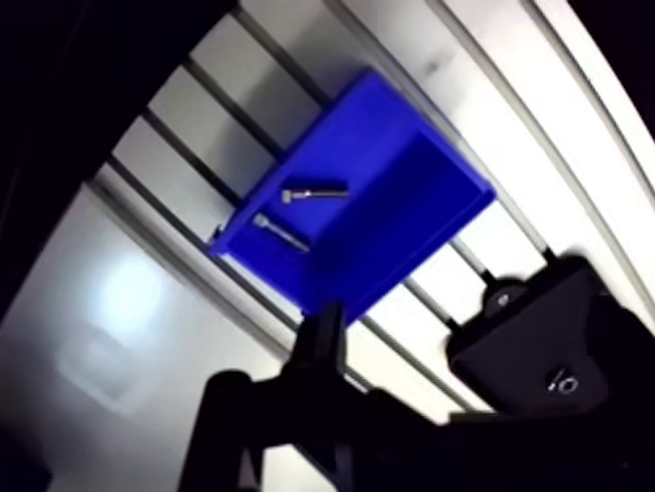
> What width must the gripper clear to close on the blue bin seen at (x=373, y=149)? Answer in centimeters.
10.4 cm.
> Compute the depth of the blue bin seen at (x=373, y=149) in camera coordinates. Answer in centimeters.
34.4 cm.
